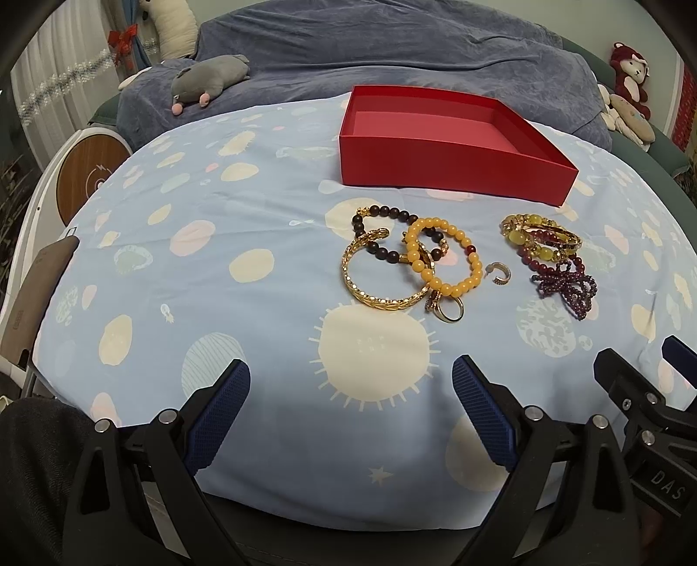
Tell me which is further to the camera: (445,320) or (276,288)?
(276,288)

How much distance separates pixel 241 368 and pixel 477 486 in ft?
0.415

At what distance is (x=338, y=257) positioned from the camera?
0.182 m

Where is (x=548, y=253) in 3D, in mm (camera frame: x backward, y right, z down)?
(-170, 159, -24)

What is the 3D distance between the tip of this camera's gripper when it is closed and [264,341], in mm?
51

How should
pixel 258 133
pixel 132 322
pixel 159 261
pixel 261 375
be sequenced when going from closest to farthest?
pixel 261 375 → pixel 132 322 → pixel 159 261 → pixel 258 133

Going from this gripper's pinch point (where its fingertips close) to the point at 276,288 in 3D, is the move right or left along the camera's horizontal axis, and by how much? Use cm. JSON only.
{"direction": "left", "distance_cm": 4.6}

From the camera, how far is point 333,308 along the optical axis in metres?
0.159

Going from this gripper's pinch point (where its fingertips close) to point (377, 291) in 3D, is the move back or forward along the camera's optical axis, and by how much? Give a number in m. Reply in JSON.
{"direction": "forward", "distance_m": 0.034}

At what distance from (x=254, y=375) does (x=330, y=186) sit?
174mm

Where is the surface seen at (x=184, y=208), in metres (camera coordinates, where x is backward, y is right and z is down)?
(-0.237, -0.173, -0.078)

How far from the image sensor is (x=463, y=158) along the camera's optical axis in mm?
196

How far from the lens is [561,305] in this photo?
14.8cm

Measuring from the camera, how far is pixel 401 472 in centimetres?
10.1

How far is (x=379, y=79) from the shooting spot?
0.738 metres

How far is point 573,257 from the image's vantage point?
171mm

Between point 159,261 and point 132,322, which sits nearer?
point 132,322

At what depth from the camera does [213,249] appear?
0.196 meters

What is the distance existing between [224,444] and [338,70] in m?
1.194

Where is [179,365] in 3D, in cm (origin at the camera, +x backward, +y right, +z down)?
(-13.8, -10.6, 5.1)

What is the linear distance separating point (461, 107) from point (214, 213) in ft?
1.303

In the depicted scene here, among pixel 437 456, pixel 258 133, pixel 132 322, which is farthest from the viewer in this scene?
pixel 258 133

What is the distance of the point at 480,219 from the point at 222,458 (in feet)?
0.811

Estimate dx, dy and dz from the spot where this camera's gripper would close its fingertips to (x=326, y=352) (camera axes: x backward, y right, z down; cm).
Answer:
(-1.2, -1.2, 0.3)

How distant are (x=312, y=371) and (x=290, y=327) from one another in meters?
0.031

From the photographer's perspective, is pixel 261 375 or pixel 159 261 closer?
pixel 261 375

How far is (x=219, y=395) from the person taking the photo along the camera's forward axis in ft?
0.279
